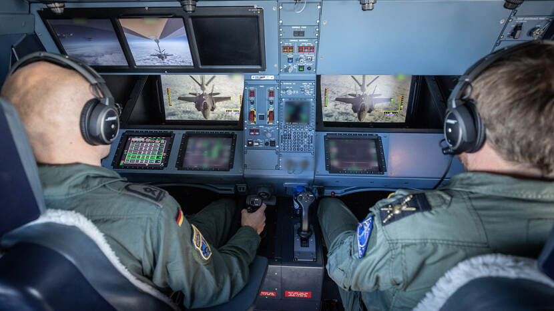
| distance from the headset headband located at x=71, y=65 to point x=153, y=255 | 0.384 meters. |
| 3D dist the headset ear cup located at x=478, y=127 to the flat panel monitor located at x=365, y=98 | 0.828 meters. |
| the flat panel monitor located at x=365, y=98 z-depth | 1.410 meters. |
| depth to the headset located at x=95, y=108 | 0.652 meters. |
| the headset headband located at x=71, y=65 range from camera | 0.637 meters. |
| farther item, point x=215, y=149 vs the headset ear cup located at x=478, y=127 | Point x=215, y=149. |
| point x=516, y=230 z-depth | 0.545 meters. |
